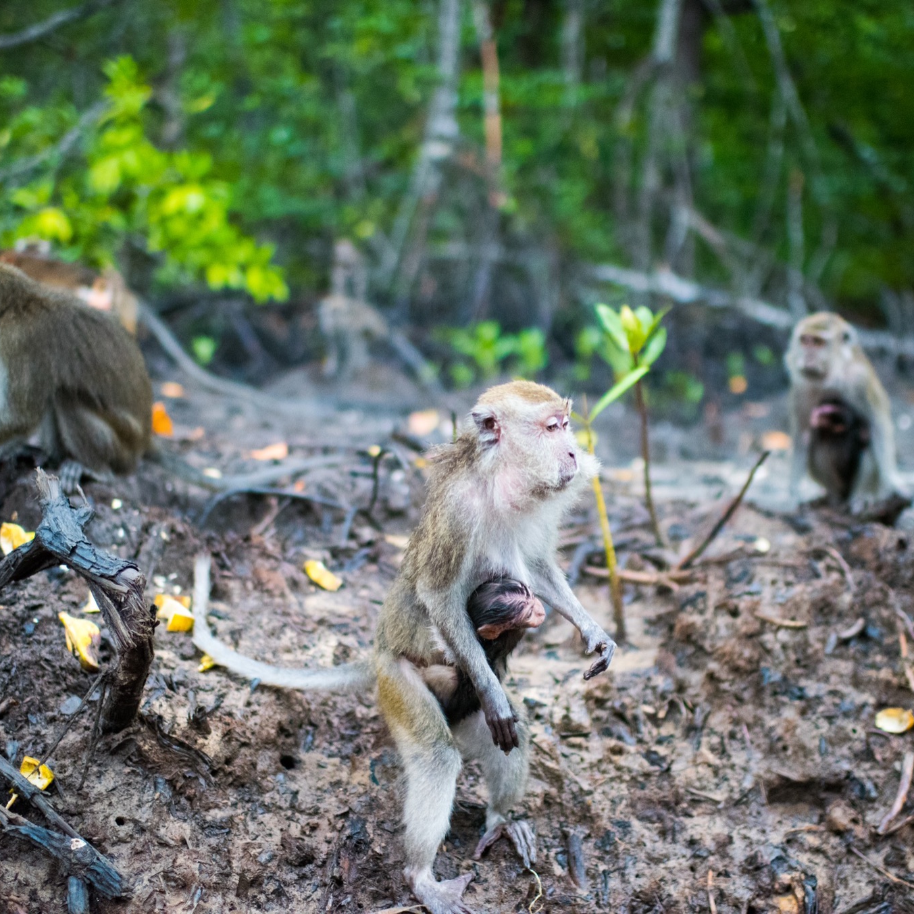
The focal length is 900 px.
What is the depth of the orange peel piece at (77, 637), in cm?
356.2
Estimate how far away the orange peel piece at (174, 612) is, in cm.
394.9
